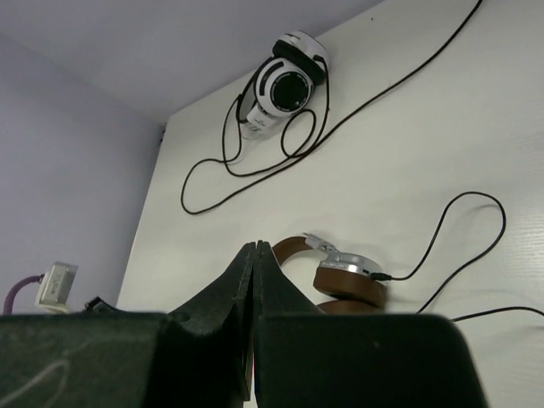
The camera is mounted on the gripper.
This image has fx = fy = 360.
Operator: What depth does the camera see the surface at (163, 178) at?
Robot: about 34.5 in
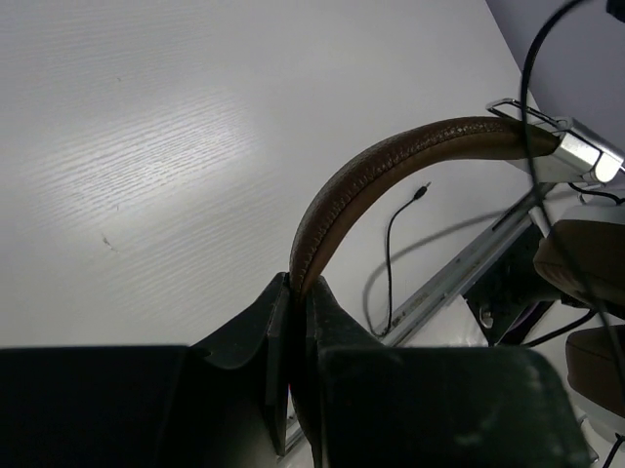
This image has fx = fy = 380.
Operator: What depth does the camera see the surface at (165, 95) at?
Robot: about 12.7 in
